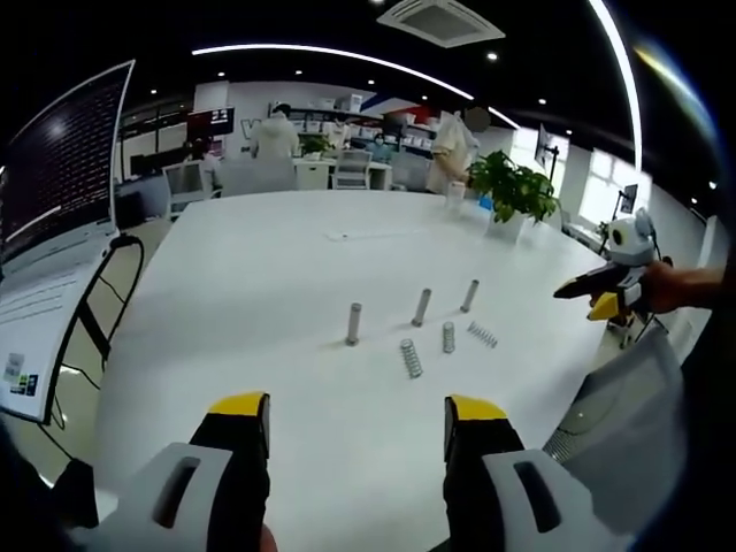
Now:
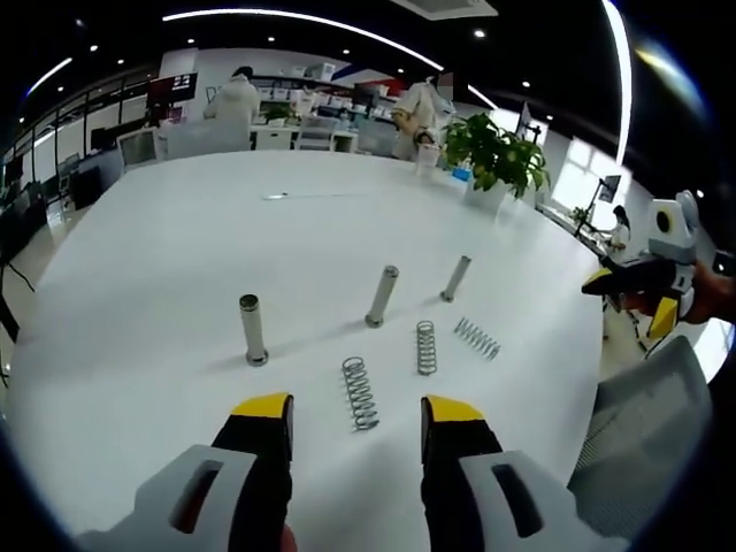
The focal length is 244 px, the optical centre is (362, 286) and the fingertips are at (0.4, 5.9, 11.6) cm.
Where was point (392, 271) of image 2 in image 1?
[428, 292]
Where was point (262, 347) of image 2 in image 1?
[355, 335]
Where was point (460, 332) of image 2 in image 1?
[472, 331]
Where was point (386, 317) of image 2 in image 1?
[425, 321]
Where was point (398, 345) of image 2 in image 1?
[432, 337]
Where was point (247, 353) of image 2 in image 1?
[347, 338]
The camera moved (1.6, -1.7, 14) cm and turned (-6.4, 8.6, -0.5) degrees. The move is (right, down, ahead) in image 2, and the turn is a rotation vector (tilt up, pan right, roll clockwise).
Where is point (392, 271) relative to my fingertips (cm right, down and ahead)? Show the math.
Same point in image 1: (428, 292)
Lens distortion: small
With the camera's turn undone = (428, 292) rotated by (6.4, -8.6, 0.5) degrees = (390, 265)
Parallax in y = 265 - 271 = -6 px, too small to triangulate
Depth ≈ 18.3 cm
Right of the camera = (x - centre x) * depth / focal length = (392 - 362) * 18.3 / 244 = 2.2 cm
Down from the camera = (y - centre y) * depth / focal length = (271 - 286) * 18.3 / 244 = -1.1 cm
Offset = (right, down, depth) - fingertips = (2.2, -1.1, 18.3) - (0.4, 5.9, 11.6) = (1.8, -7.0, 6.7) cm
Would closing now pinch that exact spot? no
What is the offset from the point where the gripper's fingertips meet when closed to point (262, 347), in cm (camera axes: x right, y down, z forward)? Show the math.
Same point in image 1: (355, 335)
Lens distortion: too large to triangulate
Depth ≈ 15.2 cm
Right of the camera ≈ -6.8 cm
Down from the camera ≈ 4.2 cm
Offset = (right, down, depth) - fingertips = (-6.8, 4.2, 15.2) - (0.4, 5.9, 11.6) = (-7.2, -1.7, 3.6) cm
Would closing now pinch that exact spot? no
